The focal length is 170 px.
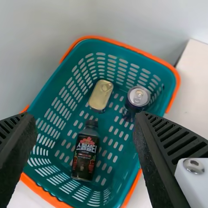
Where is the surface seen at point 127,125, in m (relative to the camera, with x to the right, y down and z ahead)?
(0.073, 0.068, 0.544)

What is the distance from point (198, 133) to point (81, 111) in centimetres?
34.2

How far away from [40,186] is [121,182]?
161 millimetres

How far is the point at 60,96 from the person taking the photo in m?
0.44

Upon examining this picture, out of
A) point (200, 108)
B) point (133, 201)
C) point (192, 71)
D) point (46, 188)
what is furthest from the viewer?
point (192, 71)

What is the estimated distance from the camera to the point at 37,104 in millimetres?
365

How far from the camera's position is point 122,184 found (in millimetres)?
329

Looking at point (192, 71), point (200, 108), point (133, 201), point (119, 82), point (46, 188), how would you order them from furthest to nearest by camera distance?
point (119, 82)
point (192, 71)
point (200, 108)
point (133, 201)
point (46, 188)

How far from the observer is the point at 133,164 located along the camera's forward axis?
335 millimetres

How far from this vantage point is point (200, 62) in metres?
0.46

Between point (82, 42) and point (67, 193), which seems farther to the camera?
point (82, 42)

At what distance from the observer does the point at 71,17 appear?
0.49 metres

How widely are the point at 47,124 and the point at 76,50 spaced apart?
0.673 feet

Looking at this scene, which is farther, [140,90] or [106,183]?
[106,183]

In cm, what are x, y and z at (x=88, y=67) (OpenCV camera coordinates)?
(-4.8, -10.9, 50.7)

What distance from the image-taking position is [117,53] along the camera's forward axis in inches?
18.10

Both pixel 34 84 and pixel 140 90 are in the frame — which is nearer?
pixel 140 90

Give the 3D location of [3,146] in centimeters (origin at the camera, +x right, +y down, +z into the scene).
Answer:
(-5.0, 2.1, 8.1)

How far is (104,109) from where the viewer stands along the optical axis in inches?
20.74

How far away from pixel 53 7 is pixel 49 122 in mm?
297

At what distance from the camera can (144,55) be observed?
16.73 inches

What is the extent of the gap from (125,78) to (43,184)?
0.37 metres

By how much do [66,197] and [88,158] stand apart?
12.7 cm
